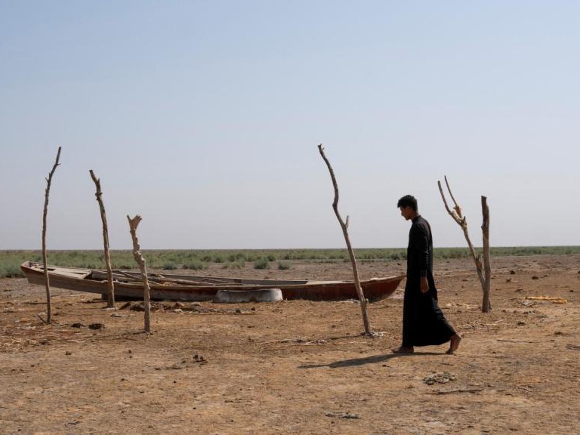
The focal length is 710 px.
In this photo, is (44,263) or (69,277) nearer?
(44,263)

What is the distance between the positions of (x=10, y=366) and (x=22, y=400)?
1639 millimetres

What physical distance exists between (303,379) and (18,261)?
33.1 m

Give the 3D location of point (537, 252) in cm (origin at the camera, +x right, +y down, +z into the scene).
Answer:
(2101, 299, 6018)

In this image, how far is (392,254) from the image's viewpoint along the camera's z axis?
178 feet

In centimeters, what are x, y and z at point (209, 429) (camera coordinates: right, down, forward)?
(-58, 152, 506)

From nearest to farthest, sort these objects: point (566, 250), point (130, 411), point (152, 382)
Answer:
point (130, 411) < point (152, 382) < point (566, 250)

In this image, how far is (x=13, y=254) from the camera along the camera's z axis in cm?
7269

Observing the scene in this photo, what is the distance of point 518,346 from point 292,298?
22.0ft

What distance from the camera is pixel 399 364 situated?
24.0 feet

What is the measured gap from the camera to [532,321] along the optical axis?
10.7 m

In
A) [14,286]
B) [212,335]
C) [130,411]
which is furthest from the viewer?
[14,286]

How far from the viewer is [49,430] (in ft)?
16.6

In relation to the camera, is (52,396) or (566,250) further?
(566,250)

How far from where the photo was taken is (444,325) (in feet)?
25.1

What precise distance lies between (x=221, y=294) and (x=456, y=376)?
807 cm

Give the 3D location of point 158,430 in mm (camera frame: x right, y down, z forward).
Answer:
(-936, 1519, 5051)

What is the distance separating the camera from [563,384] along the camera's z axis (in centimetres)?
618

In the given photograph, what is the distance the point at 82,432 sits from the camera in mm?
5013

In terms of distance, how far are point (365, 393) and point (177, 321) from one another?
19.3ft

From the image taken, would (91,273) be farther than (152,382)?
Yes

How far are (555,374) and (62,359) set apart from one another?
5.16m

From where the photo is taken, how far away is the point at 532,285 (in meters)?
19.5
